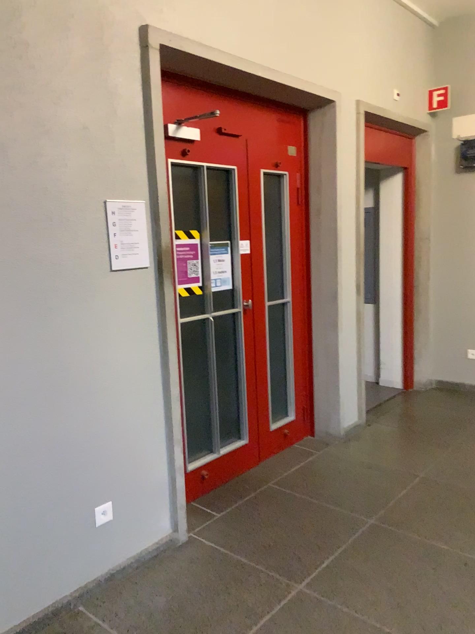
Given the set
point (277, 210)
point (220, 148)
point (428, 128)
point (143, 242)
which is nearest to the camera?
point (143, 242)

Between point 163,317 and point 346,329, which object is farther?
point 346,329

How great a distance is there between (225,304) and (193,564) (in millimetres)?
1426

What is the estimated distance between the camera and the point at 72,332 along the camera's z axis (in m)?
2.15

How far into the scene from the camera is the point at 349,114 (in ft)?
12.0

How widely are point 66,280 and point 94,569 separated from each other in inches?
50.4

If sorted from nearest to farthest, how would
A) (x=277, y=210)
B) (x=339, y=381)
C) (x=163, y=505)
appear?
(x=163, y=505), (x=277, y=210), (x=339, y=381)

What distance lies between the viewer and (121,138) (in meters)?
2.28

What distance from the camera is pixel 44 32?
1977mm

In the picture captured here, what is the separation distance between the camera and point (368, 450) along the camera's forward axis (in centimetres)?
365

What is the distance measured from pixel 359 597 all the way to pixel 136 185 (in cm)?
202

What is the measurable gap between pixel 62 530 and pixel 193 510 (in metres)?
0.90

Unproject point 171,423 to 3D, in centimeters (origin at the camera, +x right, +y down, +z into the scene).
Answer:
(-32, 55, 256)

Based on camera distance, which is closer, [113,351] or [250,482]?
[113,351]

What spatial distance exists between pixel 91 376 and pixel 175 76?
1.59 meters

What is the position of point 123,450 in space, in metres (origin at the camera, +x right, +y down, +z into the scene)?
(-0.51, 0.64, 2.39)

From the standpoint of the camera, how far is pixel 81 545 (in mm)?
2248

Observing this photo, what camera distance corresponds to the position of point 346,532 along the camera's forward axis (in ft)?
8.77

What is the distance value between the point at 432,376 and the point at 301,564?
3.00 m

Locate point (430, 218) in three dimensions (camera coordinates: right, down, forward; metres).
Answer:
(1.78, -0.85, 4.82)

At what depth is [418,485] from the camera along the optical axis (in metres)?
3.14

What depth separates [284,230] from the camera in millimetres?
3711

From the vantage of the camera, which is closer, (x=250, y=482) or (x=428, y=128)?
(x=250, y=482)
